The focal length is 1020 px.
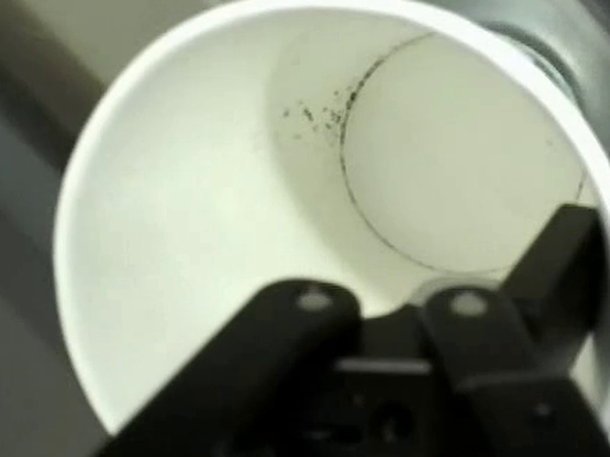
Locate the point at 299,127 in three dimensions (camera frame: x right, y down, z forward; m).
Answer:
(-0.001, -0.021, 0.214)

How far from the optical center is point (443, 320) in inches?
4.79

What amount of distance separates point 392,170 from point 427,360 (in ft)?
0.38

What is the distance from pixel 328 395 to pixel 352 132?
0.389 feet

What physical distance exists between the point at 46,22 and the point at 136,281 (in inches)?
4.98

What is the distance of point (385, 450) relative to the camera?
121 millimetres

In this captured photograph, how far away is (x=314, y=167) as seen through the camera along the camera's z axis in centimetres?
22.3

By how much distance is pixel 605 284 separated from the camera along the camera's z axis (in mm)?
149

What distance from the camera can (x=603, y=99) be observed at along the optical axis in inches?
9.84

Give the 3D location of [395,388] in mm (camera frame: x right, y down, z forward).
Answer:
(10, 18, 114)

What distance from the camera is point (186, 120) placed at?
7.23 inches

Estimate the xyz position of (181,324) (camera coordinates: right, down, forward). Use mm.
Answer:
(-23, 18, 195)

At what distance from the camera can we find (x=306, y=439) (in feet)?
0.34

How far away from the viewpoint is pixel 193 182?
0.639 feet

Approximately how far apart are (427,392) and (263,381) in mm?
19

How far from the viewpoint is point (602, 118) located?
0.25 metres
